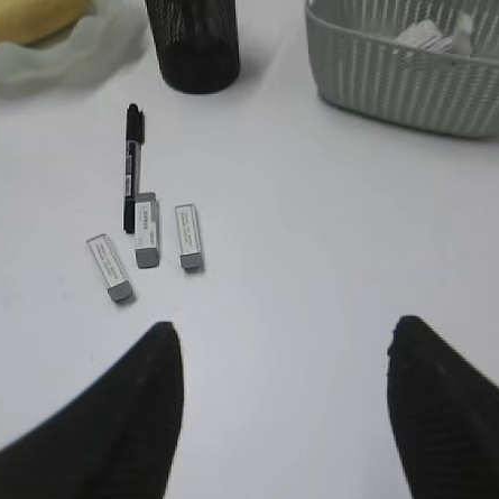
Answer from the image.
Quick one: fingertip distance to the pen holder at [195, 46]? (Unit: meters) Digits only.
0.408
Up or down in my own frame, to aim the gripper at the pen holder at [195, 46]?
up
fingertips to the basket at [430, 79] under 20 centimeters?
No.
